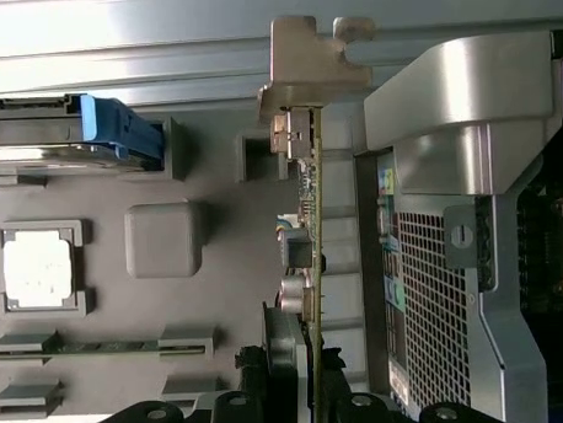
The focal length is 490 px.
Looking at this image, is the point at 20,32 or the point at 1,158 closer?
the point at 1,158

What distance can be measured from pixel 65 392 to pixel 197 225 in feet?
0.71

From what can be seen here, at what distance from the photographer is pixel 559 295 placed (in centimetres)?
33.0

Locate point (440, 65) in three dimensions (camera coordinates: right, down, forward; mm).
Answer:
(57, -53, 177)

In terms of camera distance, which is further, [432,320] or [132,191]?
[132,191]

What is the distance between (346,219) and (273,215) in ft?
0.17

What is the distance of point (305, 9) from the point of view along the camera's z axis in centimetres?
33.5

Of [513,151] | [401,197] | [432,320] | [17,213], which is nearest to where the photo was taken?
[513,151]

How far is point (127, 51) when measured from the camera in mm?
330

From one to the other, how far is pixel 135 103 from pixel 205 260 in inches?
4.66

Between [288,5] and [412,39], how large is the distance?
0.09 m

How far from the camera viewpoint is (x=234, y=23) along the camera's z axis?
33.2 centimetres

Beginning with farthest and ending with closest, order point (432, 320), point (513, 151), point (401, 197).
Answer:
point (401, 197), point (432, 320), point (513, 151)

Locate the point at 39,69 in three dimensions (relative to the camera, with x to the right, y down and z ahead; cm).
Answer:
(-16.7, -9.8, 32.7)

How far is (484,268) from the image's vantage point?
0.630 ft

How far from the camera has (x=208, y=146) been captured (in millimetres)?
330

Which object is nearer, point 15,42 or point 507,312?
point 507,312

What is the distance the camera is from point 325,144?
0.34 m

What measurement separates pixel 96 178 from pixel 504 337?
26.2 cm

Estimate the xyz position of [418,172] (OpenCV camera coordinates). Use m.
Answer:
(0.071, -0.020, 0.255)

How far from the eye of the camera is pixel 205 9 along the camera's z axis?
1.086 feet

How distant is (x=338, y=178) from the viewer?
340 mm

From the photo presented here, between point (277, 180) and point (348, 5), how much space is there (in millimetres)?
130
